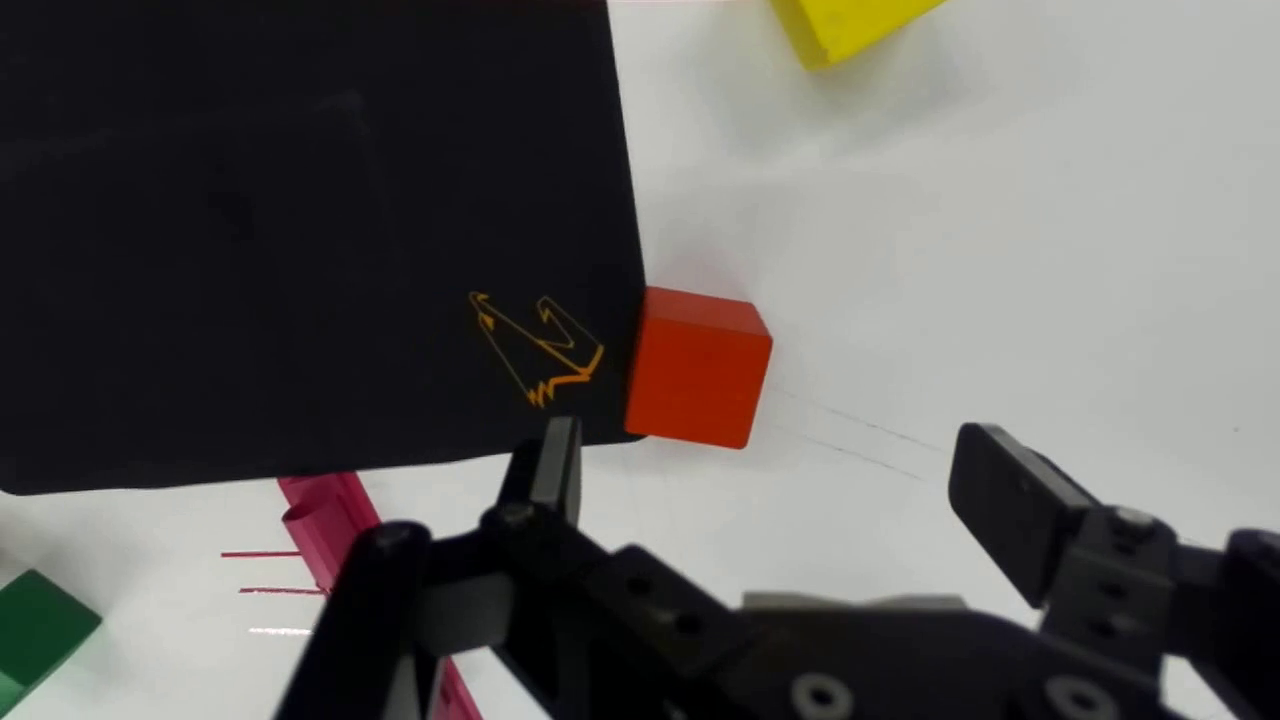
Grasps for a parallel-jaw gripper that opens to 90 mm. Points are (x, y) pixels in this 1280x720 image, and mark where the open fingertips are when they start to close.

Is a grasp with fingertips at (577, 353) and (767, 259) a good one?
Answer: No

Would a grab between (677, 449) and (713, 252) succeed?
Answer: Yes

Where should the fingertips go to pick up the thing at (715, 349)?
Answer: [[610, 344], [780, 371]]

